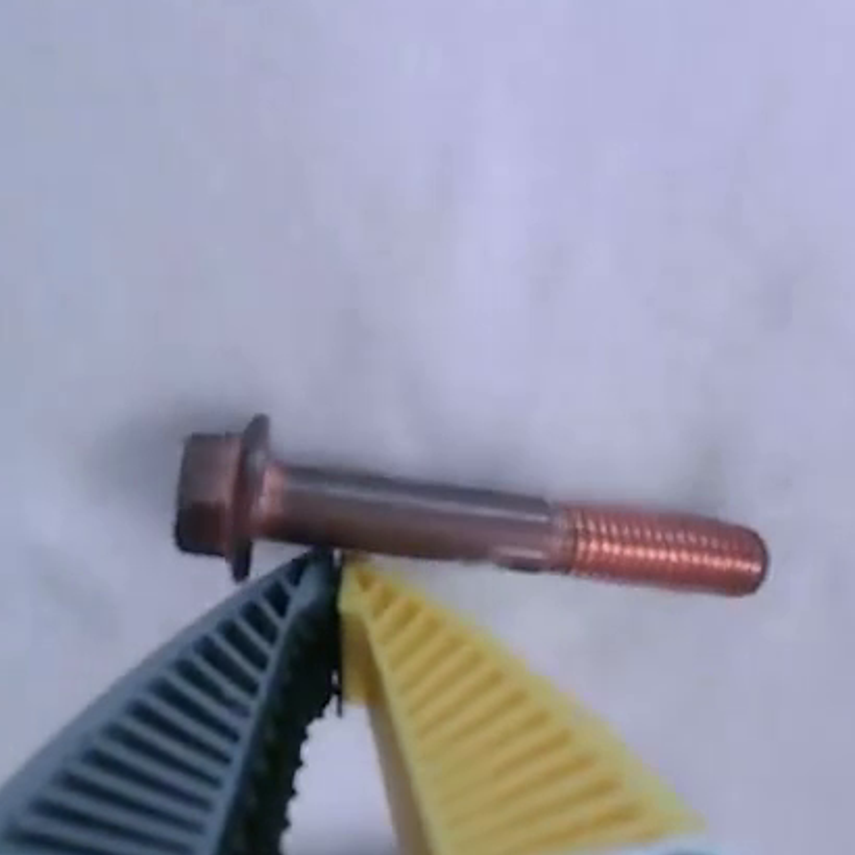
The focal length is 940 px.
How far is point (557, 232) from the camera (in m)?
0.12
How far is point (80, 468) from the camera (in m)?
0.12
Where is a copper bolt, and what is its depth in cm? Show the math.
Pixel: (416, 511)
Endpoints: (177, 494), (683, 512)
Apparent span = √((683 − 177)² + (512 − 494)²) = 506 px
Physical span ≈ 6.7 cm
Distance from the camera = focal length × physical span ÷ apparent span = 940 × 6.7 ÷ 506 = 12.4 cm
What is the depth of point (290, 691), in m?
0.10
